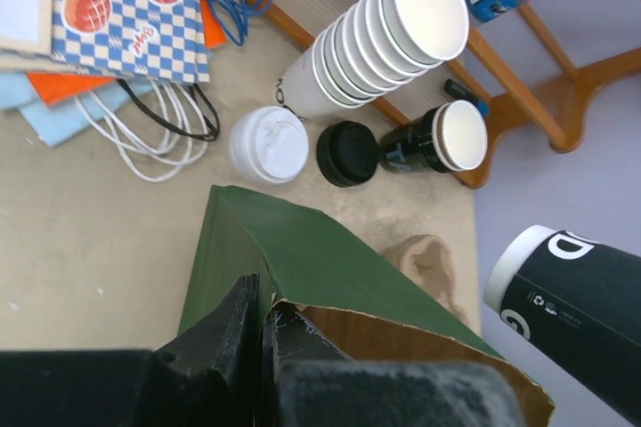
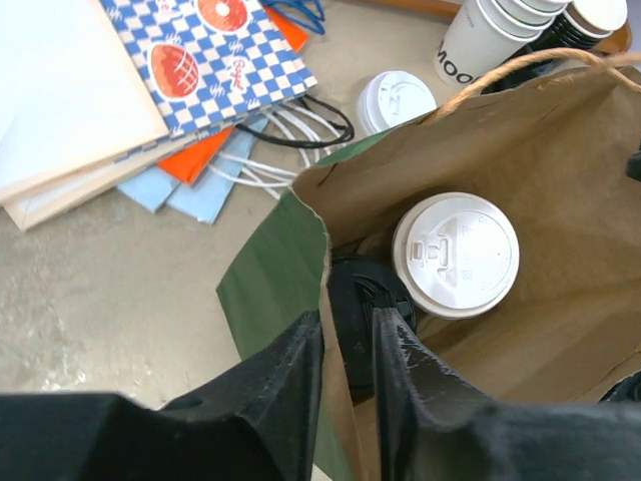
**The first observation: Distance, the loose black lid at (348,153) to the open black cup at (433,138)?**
That's roughly 105 mm.

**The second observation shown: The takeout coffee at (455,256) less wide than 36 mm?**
No

